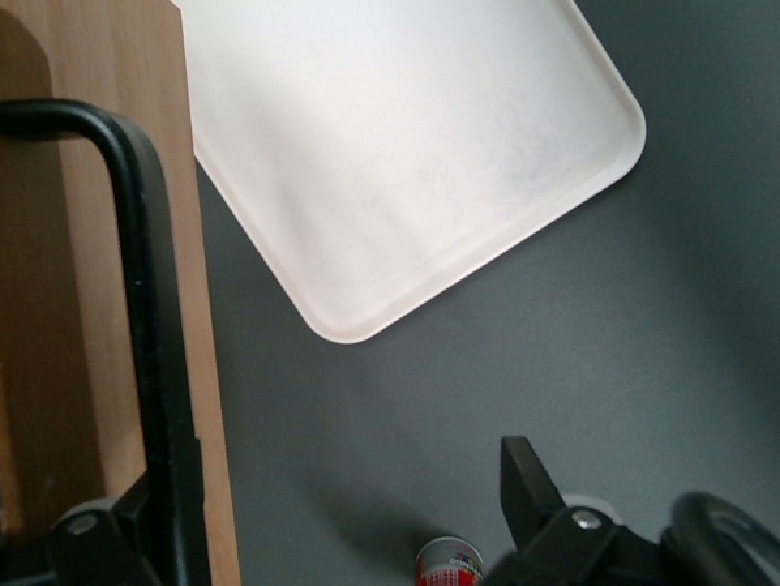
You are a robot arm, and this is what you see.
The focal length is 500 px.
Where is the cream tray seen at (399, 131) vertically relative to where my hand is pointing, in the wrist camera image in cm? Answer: up 12.7 cm
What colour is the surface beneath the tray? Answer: The surface is dark grey.
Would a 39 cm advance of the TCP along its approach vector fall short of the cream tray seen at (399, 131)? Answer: no
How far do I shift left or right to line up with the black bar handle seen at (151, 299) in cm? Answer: left 3.9 cm
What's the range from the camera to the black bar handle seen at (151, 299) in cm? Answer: 10.7 cm
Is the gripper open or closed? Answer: Open
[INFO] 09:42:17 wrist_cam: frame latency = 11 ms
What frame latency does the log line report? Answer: The log line reports a frame latency of 11 ms.
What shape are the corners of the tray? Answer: Rounded
